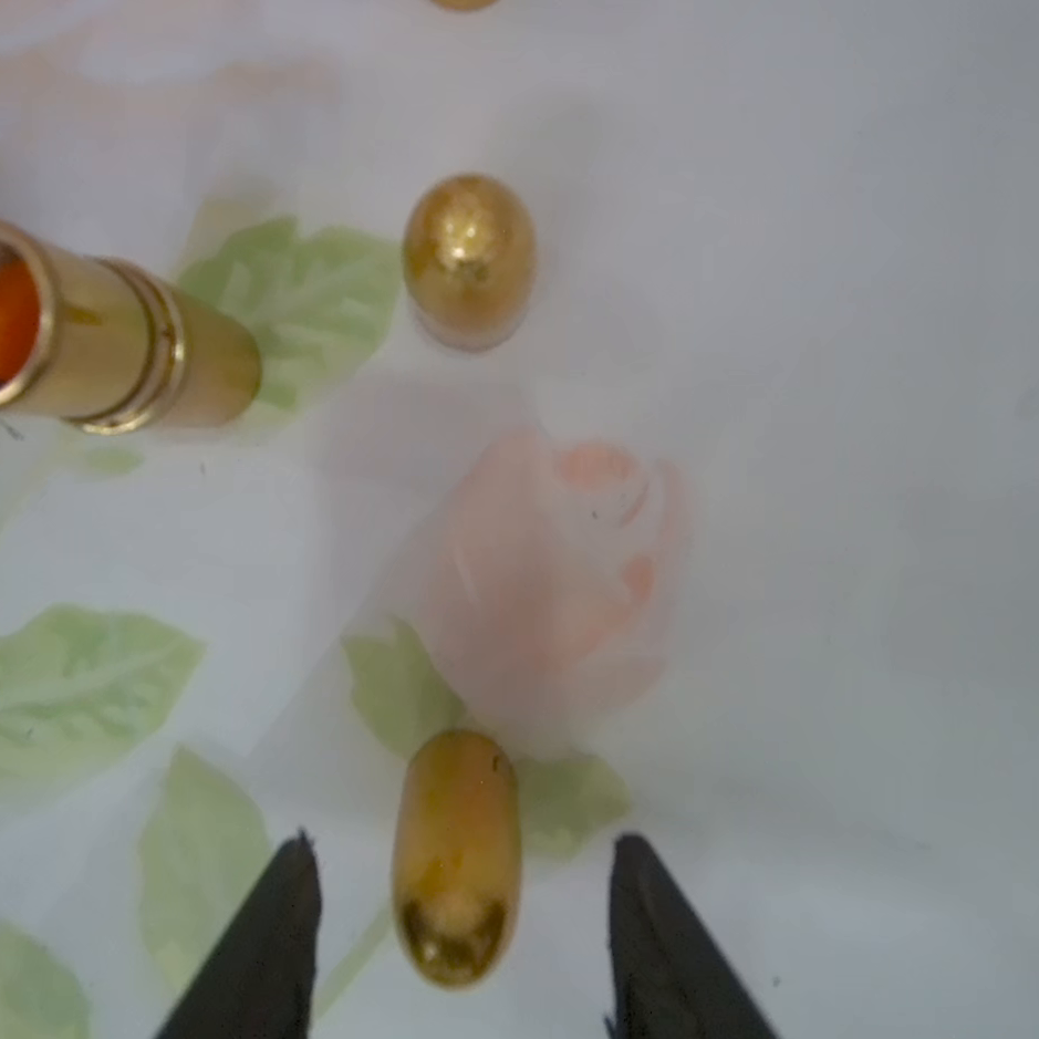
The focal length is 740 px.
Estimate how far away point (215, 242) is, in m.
0.12
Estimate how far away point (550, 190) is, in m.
0.12
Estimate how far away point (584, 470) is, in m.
0.12
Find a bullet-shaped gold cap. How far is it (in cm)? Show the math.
Position in the image: (455, 841)
Opposite edges: (457, 729), (457, 988)
Size in pixels = 988 - 729 = 259 px
Actual size ≈ 3.6 cm
Depth = focal length · actual size / size in pixels = 740 · 3.6 / 259 = 10.3 cm
